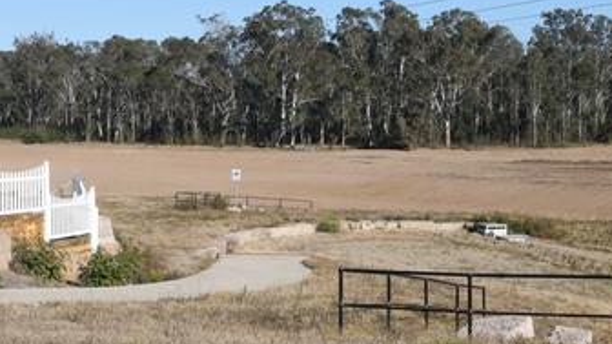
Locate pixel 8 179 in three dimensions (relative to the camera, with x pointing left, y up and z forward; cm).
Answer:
(572, -14, 2183)

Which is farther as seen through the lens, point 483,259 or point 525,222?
point 525,222

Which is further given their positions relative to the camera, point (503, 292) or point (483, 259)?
point (483, 259)

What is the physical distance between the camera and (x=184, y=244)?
29.0m

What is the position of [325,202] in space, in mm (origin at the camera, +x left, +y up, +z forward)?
(-891, -1434, 52454)

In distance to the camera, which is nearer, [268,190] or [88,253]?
[88,253]

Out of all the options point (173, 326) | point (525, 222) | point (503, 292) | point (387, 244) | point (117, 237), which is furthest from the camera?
point (525, 222)

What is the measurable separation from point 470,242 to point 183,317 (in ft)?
71.5

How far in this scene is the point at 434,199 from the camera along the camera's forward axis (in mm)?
56669

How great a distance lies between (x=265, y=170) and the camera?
79.0m

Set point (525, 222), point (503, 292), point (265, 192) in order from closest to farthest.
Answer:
point (503, 292) < point (525, 222) < point (265, 192)

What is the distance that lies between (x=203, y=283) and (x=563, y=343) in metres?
9.81

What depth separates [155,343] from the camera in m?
10.1

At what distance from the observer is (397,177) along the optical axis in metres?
70.7

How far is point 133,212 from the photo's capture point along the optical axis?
40727mm

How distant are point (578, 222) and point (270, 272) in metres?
21.4

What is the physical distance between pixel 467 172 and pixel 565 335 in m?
63.2

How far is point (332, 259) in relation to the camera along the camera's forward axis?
27.0m

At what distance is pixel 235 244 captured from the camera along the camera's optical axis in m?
31.1

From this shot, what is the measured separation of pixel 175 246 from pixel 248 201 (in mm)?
20395

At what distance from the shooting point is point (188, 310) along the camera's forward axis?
586 inches

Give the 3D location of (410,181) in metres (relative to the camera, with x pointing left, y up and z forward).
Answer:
(-6.28, -0.54, 67.59)

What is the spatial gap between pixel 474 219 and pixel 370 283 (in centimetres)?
2021
